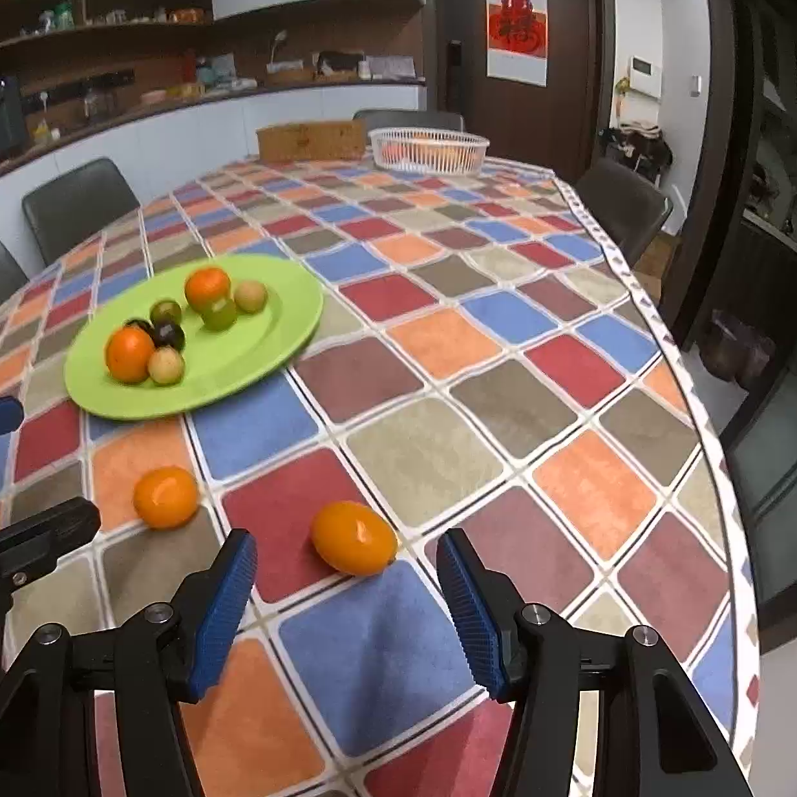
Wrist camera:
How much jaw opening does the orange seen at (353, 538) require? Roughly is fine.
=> 36 millimeters
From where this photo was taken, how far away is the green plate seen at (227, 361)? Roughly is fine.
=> 269 millimeters
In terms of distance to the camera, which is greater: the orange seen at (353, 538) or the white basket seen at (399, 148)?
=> the white basket
